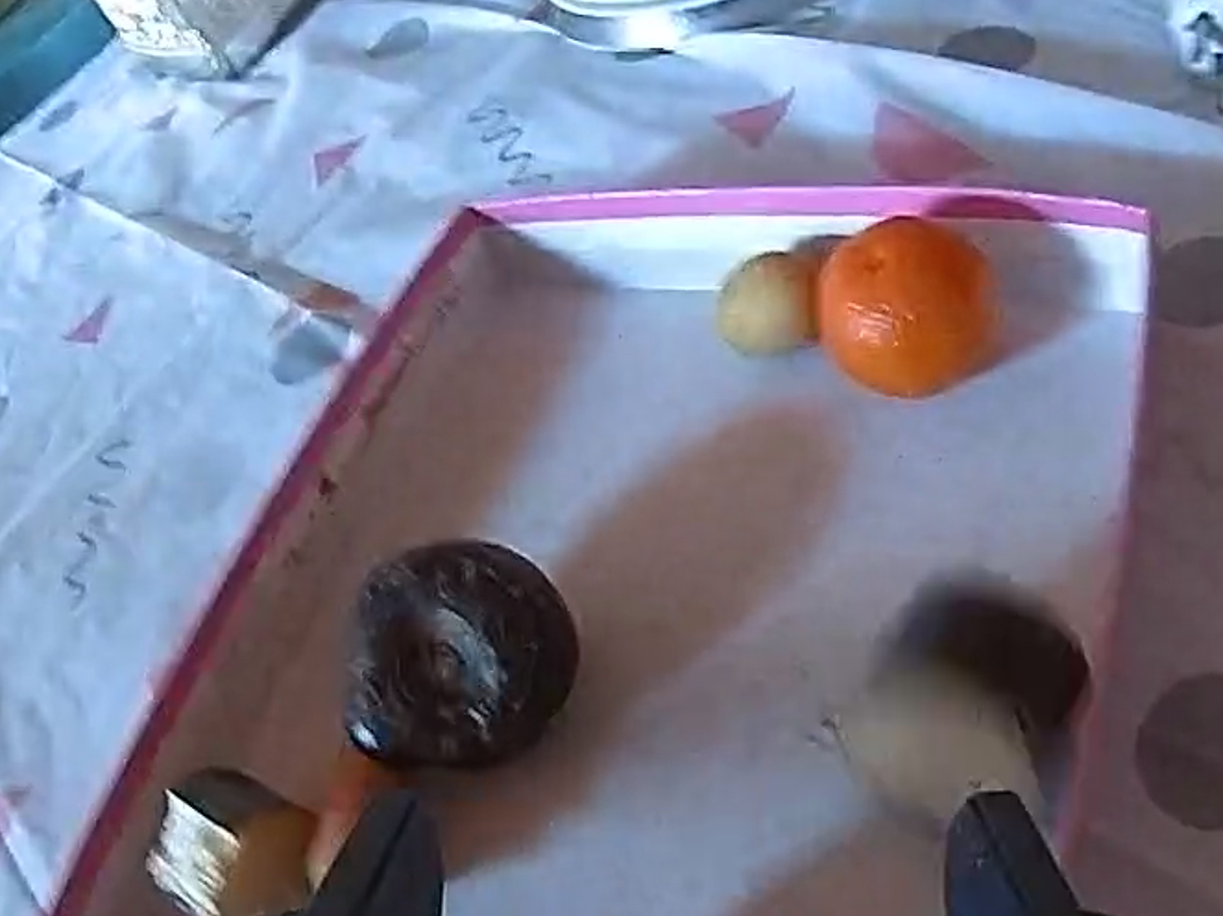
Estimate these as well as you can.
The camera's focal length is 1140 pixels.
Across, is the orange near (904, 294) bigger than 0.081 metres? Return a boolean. false
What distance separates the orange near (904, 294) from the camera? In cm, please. 23.1 centimetres
